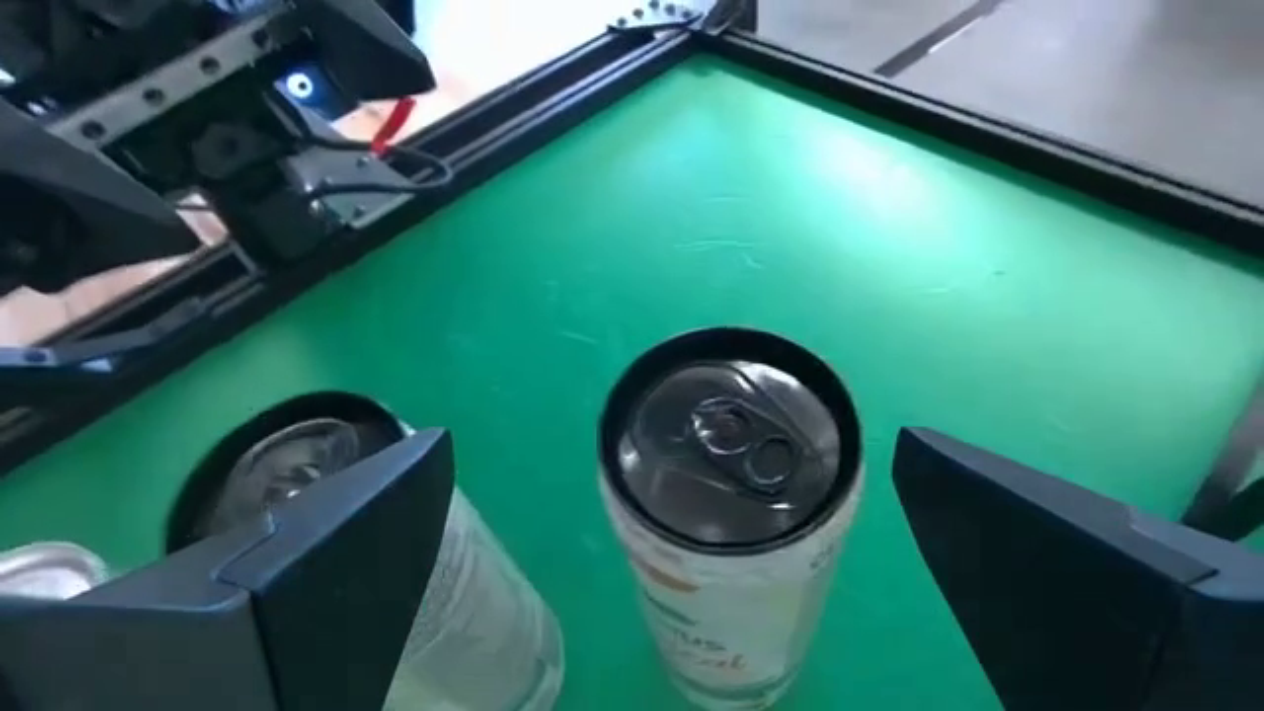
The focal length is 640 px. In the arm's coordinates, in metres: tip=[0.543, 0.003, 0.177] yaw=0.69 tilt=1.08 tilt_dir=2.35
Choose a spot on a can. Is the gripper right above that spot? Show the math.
Can: at (731, 480)
Spot straight below the gripper: (700, 505)
Offset right in the image ~ 0.006 m
Offset up in the image ~ 0.004 m
Image right, in the arm's axes = (cos(yaw), sin(yaw)) = (cos(0.69), sin(0.69)) = (0.771, 0.637)
Image up, in the arm's axes = (-sin(yaw), cos(yaw)) = (-0.637, 0.771)
Move = offset right * image right + offset up * image up = 0.006 * (0.771, 0.637) + 0.004 * (-0.637, 0.771) = (0.002, 0.007) m
New position = tip + move = (0.543, 0.003) + (0.002, 0.007) = (0.545, 0.010) m
Distance to move = sqrt(0.002**2 + 0.007**2) = 0.007 m
Lined up (within 0.02 m)? 0.007 < 0.02, so yes
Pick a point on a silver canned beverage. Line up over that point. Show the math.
Silver canned beverage: at (50, 571)
Spot straight below the gripper: (700, 505)
Offset right in the image ~ -0.155 m
Offset up in the image ~ 0.002 m
Image right, in the arm's axes = (cos(yaw), sin(yaw)) = (cos(0.69), sin(0.69)) = (0.771, 0.637)
Image up, in the arm's axes = (-sin(yaw), cos(yaw)) = (-0.637, 0.771)
Move = offset right * image right + offset up * image up = -0.155 * (0.771, 0.637) + 0.002 * (-0.637, 0.771) = (-0.121, -0.097) m
New position = tip + move = (0.543, 0.003) + (-0.121, -0.097) = (0.422, -0.094) m
Distance to move = sqrt((-0.121)**2 + (-0.097)**2) = 0.155 m
Already lined up (within 0.02 m)? 0.155 >= 0.02, so no
